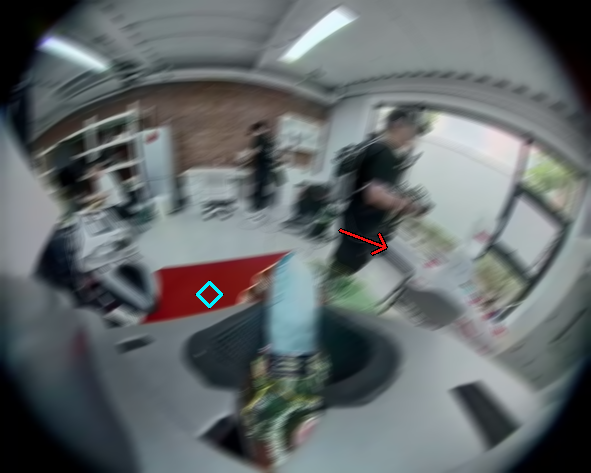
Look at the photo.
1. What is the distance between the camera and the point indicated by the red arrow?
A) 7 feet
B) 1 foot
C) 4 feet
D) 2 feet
A
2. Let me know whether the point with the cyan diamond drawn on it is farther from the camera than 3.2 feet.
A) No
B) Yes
A
